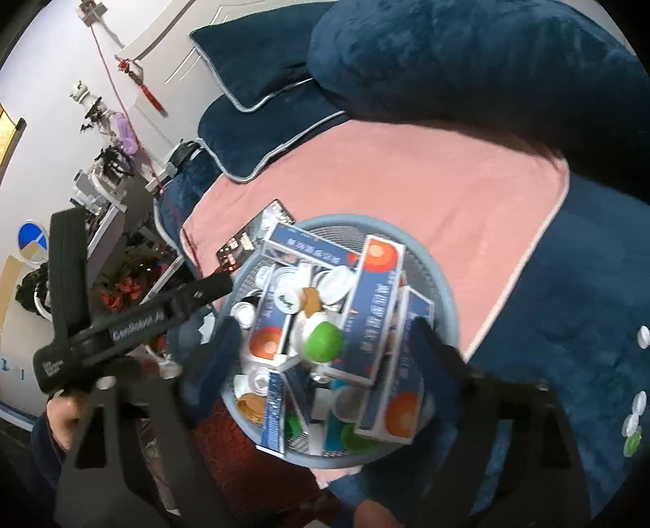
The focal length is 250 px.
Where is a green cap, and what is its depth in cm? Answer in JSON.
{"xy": [323, 345], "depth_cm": 15.6}
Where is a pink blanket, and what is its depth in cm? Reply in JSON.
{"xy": [479, 202], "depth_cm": 27.2}
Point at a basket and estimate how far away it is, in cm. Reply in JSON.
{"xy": [346, 230], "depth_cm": 23.7}
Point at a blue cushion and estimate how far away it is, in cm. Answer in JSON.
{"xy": [265, 59], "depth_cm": 40.7}
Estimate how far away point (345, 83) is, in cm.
40.4
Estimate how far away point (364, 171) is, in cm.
37.1
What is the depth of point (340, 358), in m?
0.155
